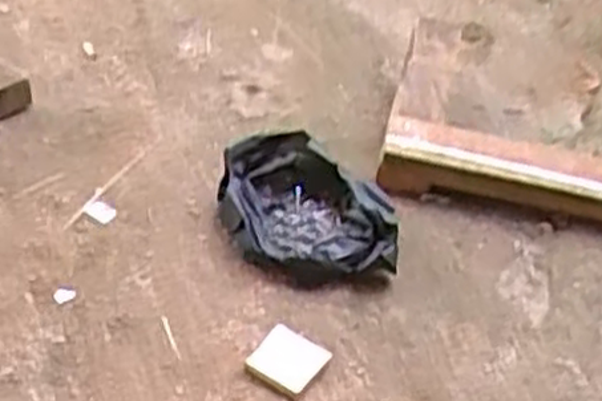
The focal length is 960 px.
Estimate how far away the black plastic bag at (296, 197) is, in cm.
98.6
